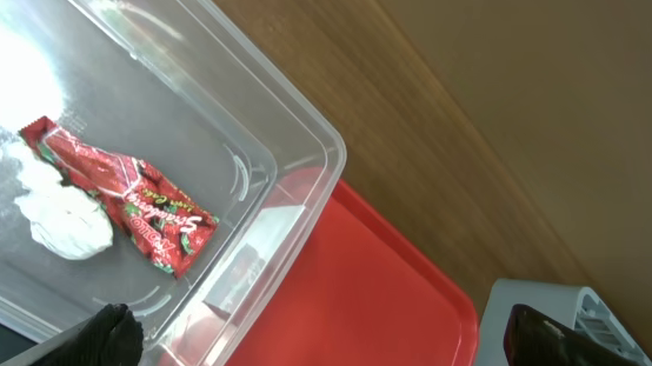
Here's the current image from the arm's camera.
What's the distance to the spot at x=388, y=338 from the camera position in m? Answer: 0.379 m.
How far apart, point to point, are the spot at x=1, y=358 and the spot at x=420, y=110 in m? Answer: 0.447 m.
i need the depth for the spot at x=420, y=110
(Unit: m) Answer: 0.478 m.
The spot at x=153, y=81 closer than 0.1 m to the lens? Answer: No.
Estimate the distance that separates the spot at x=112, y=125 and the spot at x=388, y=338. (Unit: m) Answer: 0.312 m.
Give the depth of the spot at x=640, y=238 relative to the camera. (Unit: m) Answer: 0.546 m.
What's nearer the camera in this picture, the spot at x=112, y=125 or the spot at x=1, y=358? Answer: The spot at x=1, y=358.
